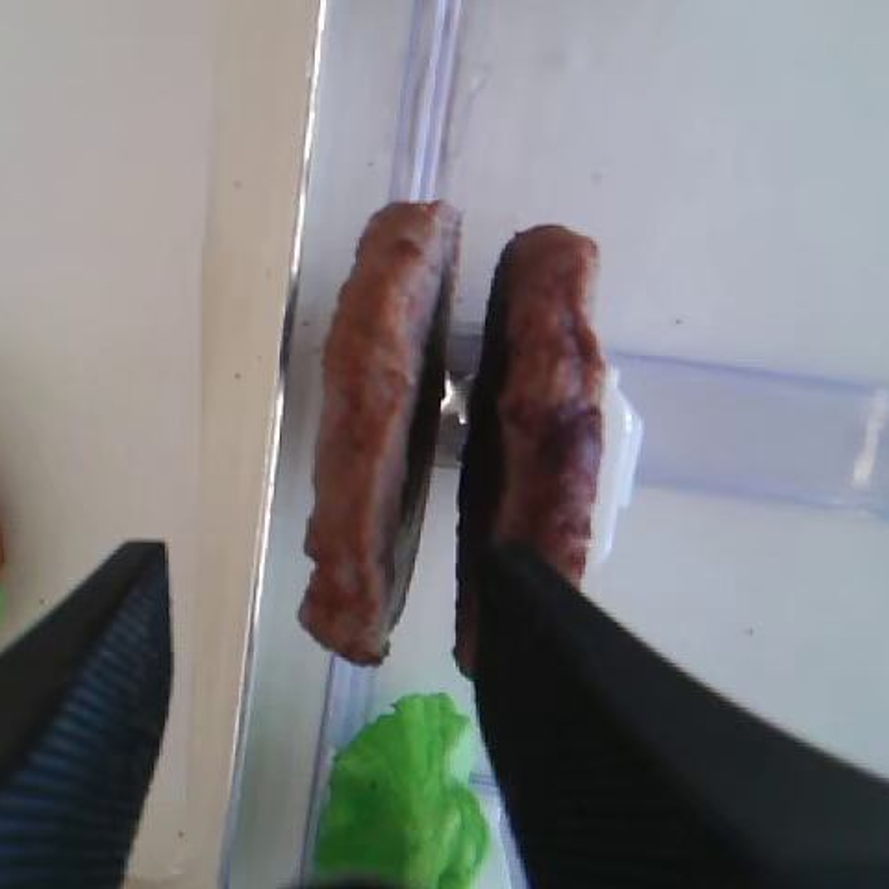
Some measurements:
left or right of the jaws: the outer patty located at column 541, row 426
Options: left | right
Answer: right
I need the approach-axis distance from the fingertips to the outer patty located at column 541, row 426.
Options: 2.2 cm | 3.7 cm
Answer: 2.2 cm
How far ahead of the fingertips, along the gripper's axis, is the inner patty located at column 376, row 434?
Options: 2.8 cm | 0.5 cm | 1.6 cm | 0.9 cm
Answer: 2.8 cm
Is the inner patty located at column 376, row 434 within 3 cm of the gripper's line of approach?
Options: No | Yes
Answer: Yes
